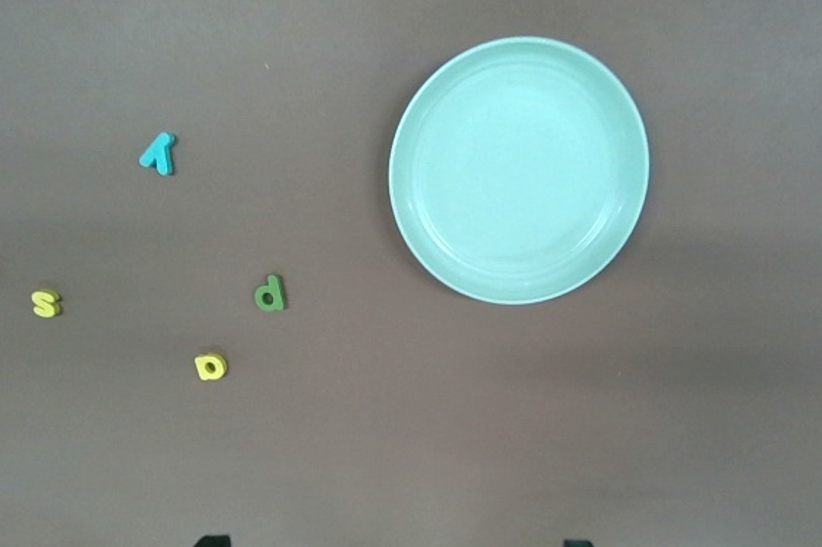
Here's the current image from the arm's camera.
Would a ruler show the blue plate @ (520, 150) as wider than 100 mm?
yes

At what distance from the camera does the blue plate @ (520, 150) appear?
44.2 cm

